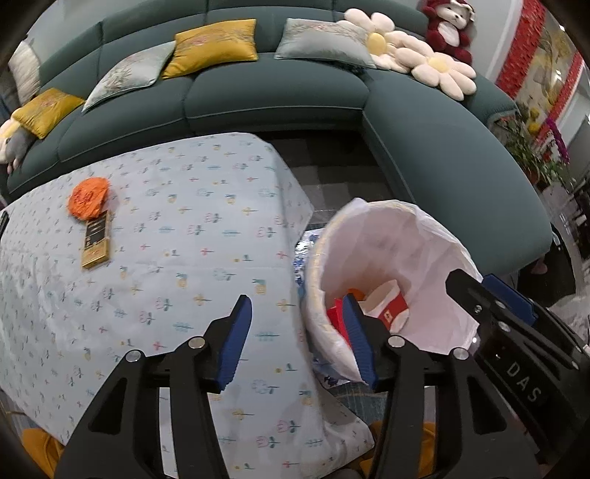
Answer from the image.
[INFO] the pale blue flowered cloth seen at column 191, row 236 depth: 28 cm
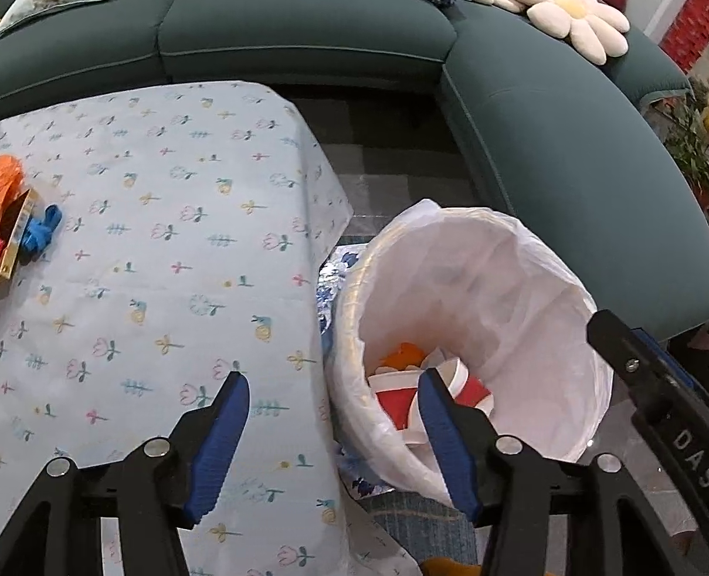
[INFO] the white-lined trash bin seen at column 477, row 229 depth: 32 cm
